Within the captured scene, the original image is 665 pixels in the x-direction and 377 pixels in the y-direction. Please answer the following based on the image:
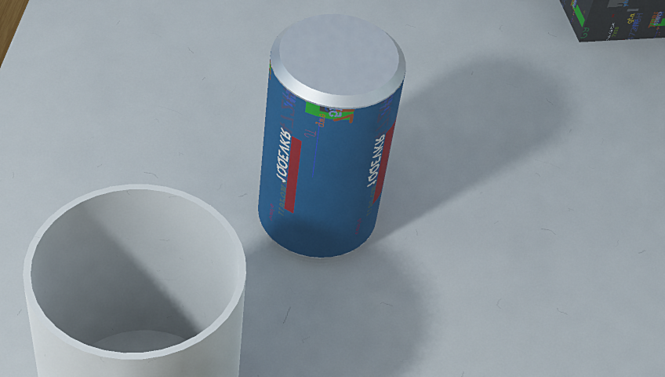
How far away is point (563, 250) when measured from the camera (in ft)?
2.181

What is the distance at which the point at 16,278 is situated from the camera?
0.615 m

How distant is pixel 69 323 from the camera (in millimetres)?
560

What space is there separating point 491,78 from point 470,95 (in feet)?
0.074

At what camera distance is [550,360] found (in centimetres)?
61.5

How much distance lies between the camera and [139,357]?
461mm

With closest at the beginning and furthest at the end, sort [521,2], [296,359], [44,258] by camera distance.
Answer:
[44,258] < [296,359] < [521,2]

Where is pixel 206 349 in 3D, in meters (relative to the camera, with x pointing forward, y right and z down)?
(0.478, -0.051, 0.065)

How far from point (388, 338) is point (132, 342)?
13.0 centimetres

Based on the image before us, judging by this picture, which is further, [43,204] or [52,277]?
[43,204]

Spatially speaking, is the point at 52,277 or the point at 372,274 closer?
the point at 52,277

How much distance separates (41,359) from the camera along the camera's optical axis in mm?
495

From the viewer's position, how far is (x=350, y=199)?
606 millimetres

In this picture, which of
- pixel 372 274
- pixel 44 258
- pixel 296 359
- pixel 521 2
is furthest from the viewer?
pixel 521 2

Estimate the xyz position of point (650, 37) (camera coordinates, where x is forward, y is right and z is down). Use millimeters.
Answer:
(793, 212, -101)

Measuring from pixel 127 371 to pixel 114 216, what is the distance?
3.42 inches

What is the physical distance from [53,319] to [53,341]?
7.4 centimetres

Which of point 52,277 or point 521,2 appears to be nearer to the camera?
point 52,277

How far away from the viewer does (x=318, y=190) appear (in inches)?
23.52

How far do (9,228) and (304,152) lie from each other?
173 mm

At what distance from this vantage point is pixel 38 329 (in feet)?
1.564

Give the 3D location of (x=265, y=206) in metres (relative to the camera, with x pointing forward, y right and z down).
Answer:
(0.634, -0.036, 0.010)

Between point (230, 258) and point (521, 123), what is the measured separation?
0.909 feet
